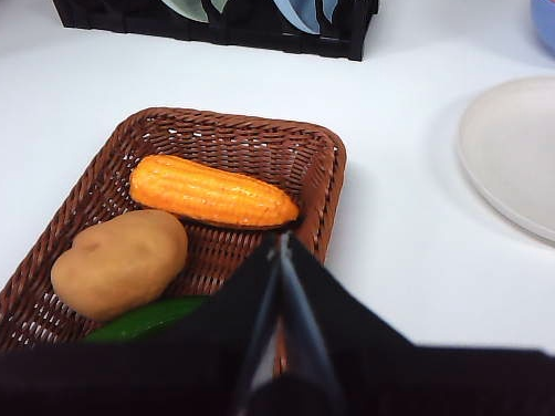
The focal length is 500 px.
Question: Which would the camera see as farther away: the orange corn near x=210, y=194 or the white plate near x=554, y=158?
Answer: The white plate.

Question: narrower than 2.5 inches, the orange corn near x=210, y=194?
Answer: Yep.

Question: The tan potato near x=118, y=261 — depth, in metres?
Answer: Roughly 0.315 metres.

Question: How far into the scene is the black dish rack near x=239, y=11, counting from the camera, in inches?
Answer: Roughly 24.9 inches.

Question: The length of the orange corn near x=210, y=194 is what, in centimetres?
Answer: Roughly 13.4 centimetres.

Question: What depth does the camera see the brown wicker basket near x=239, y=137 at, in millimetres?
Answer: Roughly 420 millimetres.

